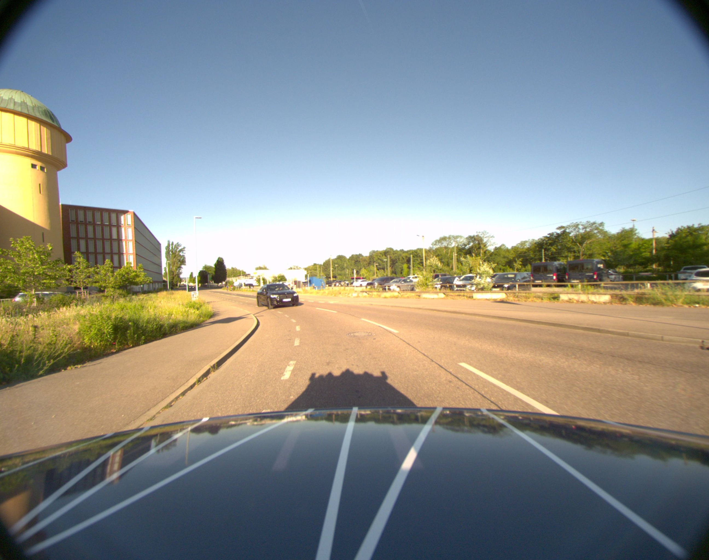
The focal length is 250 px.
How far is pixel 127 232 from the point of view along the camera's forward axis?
62.0m

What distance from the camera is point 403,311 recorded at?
1313cm

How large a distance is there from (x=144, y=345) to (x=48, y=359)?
188 centimetres

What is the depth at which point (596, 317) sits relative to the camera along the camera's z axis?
838 centimetres

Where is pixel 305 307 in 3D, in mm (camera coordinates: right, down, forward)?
(-3415, 1685, 17038)

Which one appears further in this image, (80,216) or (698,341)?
(80,216)

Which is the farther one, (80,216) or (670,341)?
(80,216)

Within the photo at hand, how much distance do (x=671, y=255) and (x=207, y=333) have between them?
4606 centimetres

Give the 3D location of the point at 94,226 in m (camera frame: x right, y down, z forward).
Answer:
(-61.76, -13.33, 58.79)

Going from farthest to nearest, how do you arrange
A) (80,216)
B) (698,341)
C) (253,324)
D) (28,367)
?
(80,216), (253,324), (698,341), (28,367)

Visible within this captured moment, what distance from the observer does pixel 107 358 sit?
5479mm

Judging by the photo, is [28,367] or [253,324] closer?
[28,367]

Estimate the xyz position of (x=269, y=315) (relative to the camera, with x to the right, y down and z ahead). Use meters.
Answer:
(-4.83, 1.82, 14.00)

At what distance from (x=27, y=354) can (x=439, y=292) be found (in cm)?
1724

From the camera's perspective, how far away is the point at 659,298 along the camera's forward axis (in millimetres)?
9295

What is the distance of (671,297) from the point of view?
9.06m

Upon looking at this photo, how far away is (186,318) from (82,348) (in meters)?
5.52

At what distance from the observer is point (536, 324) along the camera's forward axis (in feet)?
25.8

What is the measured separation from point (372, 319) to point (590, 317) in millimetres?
7557

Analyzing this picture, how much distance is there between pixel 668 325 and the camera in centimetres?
691

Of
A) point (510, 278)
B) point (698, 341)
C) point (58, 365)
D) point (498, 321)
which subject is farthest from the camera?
point (510, 278)

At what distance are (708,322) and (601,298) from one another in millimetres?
3833

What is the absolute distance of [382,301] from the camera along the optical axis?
724 inches
